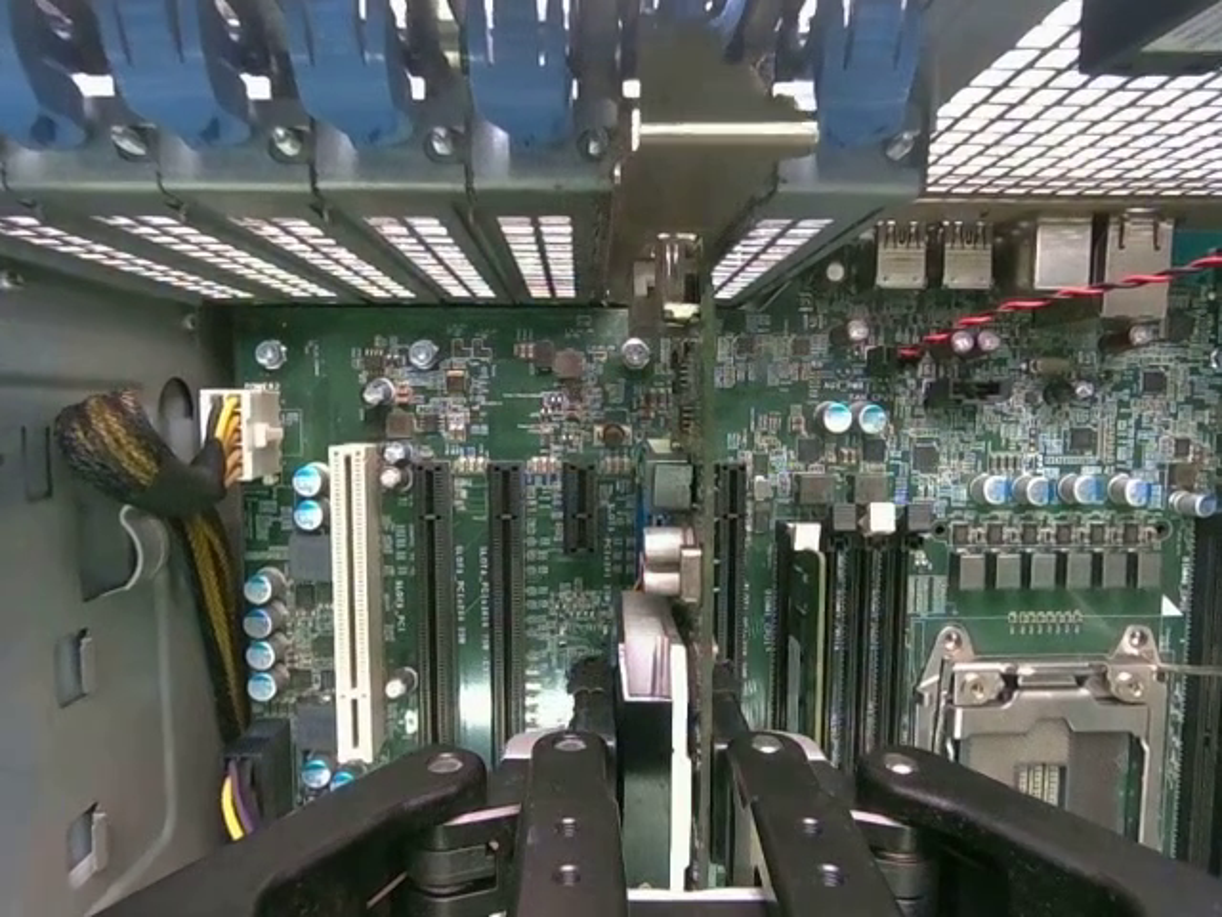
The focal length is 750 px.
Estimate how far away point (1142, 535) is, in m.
0.216
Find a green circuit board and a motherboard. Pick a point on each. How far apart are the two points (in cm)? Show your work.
Green circuit board: pixel (531, 390), depth ~ 20.9 cm
Motherboard: pixel (957, 516), depth ~ 21.5 cm
Difference across the image ~ 12.6 cm
Depth difference = 21.5 - 20.9 = 0.6 cm
Straight-line distance = sqrt(difference across the image**2 + depth difference**2) = sqrt(12.6**2 + 0.6**2) = 12.6 cm
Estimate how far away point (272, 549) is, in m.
0.208
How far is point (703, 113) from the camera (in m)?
0.088
